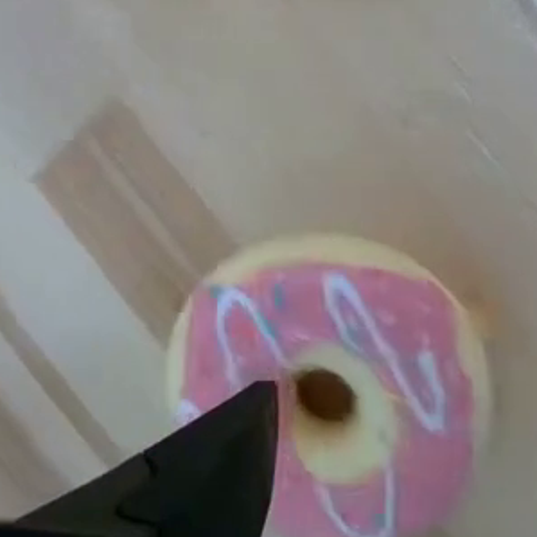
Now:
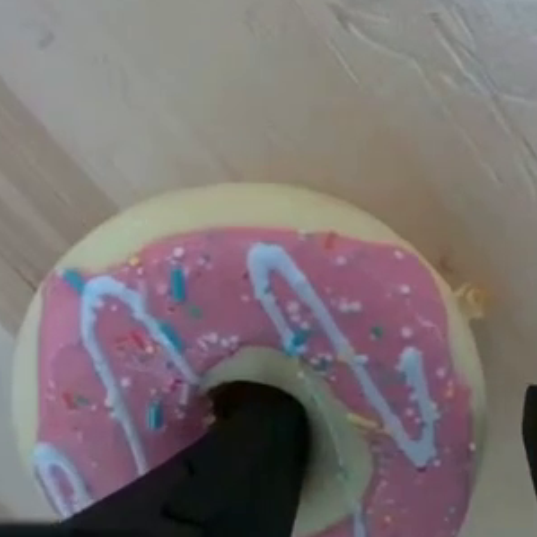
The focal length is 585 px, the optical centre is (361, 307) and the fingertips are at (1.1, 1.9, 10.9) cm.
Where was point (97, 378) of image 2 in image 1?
[223, 358]
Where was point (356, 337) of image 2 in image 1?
[392, 340]
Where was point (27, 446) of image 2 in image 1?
[174, 401]
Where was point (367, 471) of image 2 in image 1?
[395, 433]
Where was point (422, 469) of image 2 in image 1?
[434, 434]
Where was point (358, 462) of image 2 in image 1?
[389, 426]
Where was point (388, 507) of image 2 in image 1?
[410, 461]
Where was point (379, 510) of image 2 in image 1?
[404, 463]
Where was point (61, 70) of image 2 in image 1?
[212, 155]
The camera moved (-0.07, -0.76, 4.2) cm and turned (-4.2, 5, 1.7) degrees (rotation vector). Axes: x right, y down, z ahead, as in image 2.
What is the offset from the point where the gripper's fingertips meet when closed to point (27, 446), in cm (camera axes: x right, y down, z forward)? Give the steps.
In image 1: (174, 401)
Lens distortion: small
With the camera's turn undone = (174, 401) rotated by (4.2, -5, -1.7) degrees = (120, 366)
Disparity in x = 120 - 27 = 93 px
Pixels from centre = 120 - 361 = -241 px
Depth = (focal length × move right - pixels from centre × move ahead) / disparity = (585 × (-0.07) - (-241) × 4.2) / 93 = (-40.95 - (-1012.2)) / 93 = 971.25 / 93 = 10.4 cm
Right of the camera = (x - centre x) × depth / focal length = (27 - 361) × 10.4 / 585 = -5.9 cm
Down from the camera = (y - centre y) × depth / focal length = (446 - 307) × 10.4 / 585 = 2.5 cm
From the fingertips = (right, down, depth) - fingertips = (-5.9, 2.5, 10.4) - (1.1, 1.9, 10.9) = (-7.0, 0.6, -0.5) cm
Would the fingertips close on that exact spot? no
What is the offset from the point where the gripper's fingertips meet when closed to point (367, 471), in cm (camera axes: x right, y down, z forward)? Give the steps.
In image 1: (395, 433)
Lens distortion: small
With the camera's turn undone = (395, 433) rotated by (4.2, -5, -1.7) degrees = (347, 388)
Disparity in y = 388 - 471 = -83 px
Pixels from centre = 388 - 307 = 81 px
Depth = (focal length × move down - pixels from centre × move ahead) / disparity = (585 × (-0.76) - 81 × 4.2) / (-83) = (-444.6 - 340.2) / (-83) = -784.8 / (-83) = 9.5 cm
Right of the camera = (x - centre x) × depth / focal length = (367 - 361) × 9.5 / 585 = 0.1 cm
Down from the camera = (y - centre y) × depth / focal length = (471 - 307) × 9.5 / 585 = 2.7 cm
From the fingertips = (right, down, depth) - fingertips = (0.1, 2.7, 9.5) - (1.1, 1.9, 10.9) = (-1.0, 0.8, -1.4) cm
Would the fingertips close on that exact spot? yes
